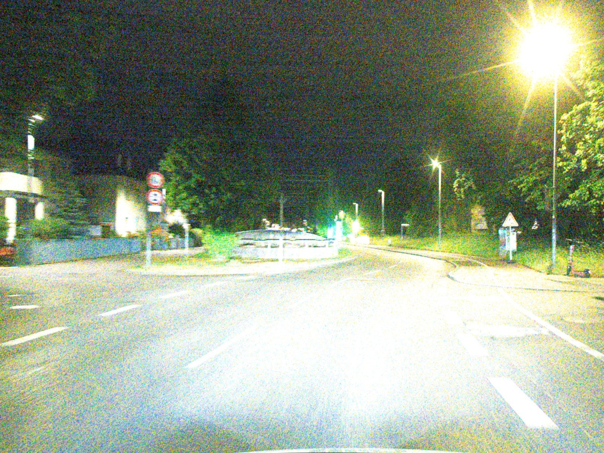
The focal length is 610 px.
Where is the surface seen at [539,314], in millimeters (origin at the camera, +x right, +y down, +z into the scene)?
(4647, 1638, 11772)

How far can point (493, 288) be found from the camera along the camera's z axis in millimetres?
17907

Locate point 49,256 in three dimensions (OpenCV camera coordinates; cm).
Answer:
(-1167, 130, 2871)

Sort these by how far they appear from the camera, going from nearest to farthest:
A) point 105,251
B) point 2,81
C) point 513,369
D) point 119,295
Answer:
1. point 513,369
2. point 2,81
3. point 119,295
4. point 105,251

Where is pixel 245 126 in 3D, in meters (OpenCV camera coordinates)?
(-2.60, -4.41, 28.30)

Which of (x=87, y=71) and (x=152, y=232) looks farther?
(x=152, y=232)

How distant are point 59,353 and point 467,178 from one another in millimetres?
49534

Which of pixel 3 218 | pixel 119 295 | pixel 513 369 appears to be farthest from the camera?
pixel 3 218

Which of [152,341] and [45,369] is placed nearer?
[45,369]

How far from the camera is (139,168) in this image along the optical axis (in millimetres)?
76107

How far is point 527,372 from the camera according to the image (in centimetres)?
678

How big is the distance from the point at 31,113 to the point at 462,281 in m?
14.3

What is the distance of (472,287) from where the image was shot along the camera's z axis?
1832 centimetres

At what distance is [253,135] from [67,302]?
1675 cm

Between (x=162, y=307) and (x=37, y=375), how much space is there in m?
5.95

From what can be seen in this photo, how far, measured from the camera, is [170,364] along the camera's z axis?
281 inches

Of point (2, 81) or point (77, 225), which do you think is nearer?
point (2, 81)

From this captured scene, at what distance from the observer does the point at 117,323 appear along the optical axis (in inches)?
417

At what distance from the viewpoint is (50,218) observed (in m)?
34.7

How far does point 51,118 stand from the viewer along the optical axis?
41.3ft

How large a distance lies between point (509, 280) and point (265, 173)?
38.6 feet

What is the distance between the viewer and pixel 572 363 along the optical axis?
23.8 ft

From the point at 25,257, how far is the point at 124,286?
11.0 m
